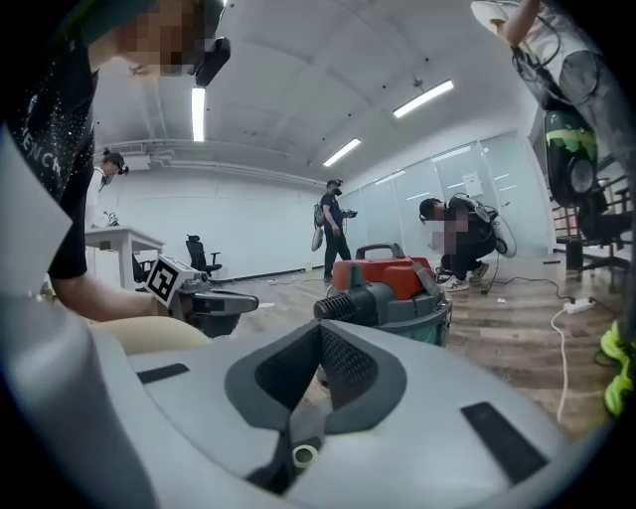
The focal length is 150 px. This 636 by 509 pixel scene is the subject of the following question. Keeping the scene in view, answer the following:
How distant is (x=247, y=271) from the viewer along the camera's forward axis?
3.777m

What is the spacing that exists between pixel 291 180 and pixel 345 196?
1919 millimetres

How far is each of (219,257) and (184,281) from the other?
13.030ft

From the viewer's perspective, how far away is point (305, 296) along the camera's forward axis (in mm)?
1707

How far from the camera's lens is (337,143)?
3.936 metres

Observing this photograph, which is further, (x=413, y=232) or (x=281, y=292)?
(x=413, y=232)

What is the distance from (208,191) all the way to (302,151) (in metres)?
3.099

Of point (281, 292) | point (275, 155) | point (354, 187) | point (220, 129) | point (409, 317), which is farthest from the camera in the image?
point (354, 187)

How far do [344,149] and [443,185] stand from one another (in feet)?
8.007

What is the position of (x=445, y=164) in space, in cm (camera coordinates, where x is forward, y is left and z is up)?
(244.2, -277.8, 191.2)

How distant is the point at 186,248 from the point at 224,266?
1.061 metres

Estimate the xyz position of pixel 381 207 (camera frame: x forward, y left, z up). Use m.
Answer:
(3.977, -1.744, 1.248)

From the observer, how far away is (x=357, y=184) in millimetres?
4575

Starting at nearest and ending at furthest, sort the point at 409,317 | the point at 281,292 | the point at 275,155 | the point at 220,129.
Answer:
the point at 409,317
the point at 281,292
the point at 220,129
the point at 275,155

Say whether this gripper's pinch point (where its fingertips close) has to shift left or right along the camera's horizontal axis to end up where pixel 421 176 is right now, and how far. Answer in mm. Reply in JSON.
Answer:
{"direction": "right", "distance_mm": 2441}

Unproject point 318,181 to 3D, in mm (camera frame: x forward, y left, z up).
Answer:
(4632, 28, 2283)

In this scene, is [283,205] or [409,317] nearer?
[409,317]

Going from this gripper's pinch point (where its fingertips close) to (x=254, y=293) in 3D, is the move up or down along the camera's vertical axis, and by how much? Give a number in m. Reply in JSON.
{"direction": "down", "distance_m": 0.583}

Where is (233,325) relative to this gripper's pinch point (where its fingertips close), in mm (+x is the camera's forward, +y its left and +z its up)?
(100, 131, -66)

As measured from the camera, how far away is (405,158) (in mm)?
3170

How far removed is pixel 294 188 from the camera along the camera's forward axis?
465.8 cm

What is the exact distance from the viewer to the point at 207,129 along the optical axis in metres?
2.632

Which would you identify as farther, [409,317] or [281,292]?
[281,292]

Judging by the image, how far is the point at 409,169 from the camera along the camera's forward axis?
3.158 metres

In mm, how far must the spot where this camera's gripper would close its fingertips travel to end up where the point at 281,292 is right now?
2069

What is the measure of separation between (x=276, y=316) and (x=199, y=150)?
4.592 metres

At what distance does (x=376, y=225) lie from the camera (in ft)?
13.719
